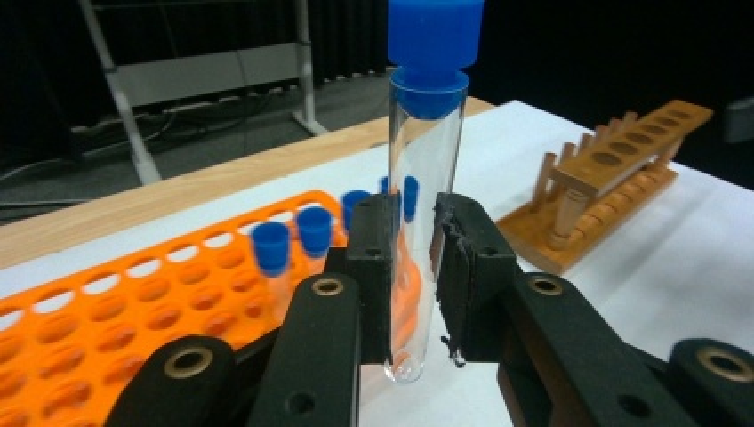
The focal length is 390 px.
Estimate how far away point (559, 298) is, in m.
0.068
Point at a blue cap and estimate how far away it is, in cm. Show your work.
Location: (312, 217)
Endpoints: (313, 207), (313, 257)
Size in the image = 257 - 207 = 50 px
True size ~ 2.2 cm
Distance = focal length * true size / size in the image = 390 * 2.2 / 50 = 17.2 cm
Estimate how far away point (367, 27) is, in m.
2.357
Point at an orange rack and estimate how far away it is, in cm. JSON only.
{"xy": [89, 322], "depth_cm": 19.7}
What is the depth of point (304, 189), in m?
0.388
